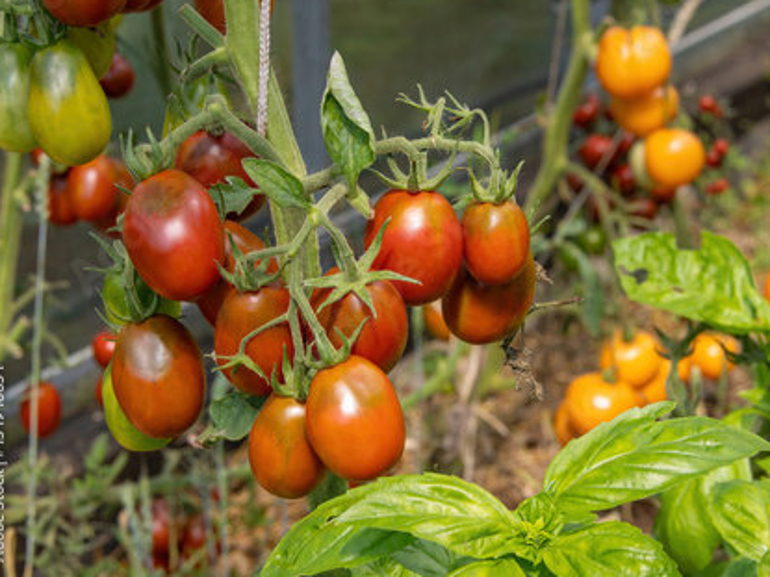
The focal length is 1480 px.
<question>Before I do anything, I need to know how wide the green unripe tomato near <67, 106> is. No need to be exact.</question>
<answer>Probably around 0.03 m.</answer>
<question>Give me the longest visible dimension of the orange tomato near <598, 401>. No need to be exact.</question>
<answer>Maybe 0.06 m.</answer>
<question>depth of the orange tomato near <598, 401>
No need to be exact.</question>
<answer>Approximately 1.10 m.</answer>
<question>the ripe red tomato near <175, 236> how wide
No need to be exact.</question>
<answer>Just about 0.04 m.</answer>
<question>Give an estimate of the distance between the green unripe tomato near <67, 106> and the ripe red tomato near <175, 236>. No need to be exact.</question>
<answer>About 0.09 m, straight-line.</answer>
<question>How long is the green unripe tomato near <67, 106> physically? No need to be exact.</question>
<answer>I'd say 0.05 m.</answer>
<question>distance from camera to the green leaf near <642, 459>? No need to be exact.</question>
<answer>The depth is 0.64 m.</answer>
